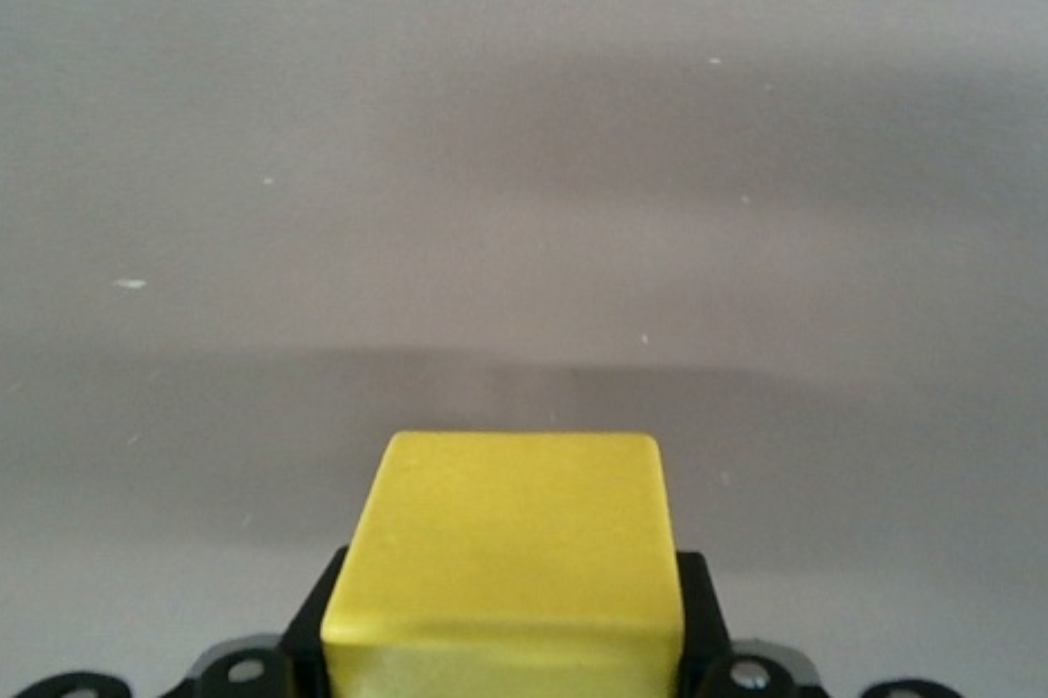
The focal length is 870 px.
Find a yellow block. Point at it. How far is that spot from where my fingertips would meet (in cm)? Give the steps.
Where the fingertips would meet: pixel (526, 598), depth ≈ 16.4 cm
Yellow block: pixel (500, 632), depth ≈ 11.6 cm
Forward = object depth - fingertip depth = 11.6 - 16.4 = -4.8 cm
Right of the fingertips ≈ 0.0 cm
Down from the fingertips ≈ -1.3 cm
Distance = √(forward² + right² + down²) = √((-4.8)² + 0.0² + (-1.3)²) = 5.0 cm
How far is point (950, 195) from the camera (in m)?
0.20
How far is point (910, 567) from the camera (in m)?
0.24
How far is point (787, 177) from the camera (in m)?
0.20
